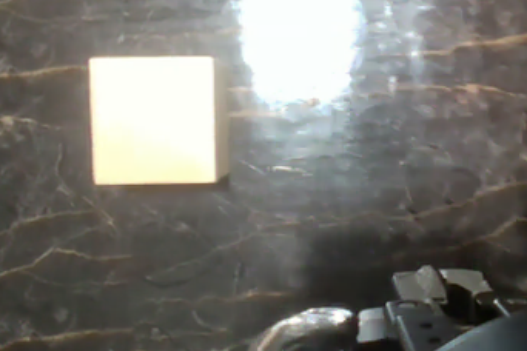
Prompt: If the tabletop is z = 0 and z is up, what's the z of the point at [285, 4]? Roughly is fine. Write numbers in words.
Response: zero millimetres

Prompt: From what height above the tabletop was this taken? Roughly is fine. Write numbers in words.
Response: three hundred eighty-nine millimetres

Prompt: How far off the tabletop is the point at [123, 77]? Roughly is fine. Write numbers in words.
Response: fifty-nine millimetres

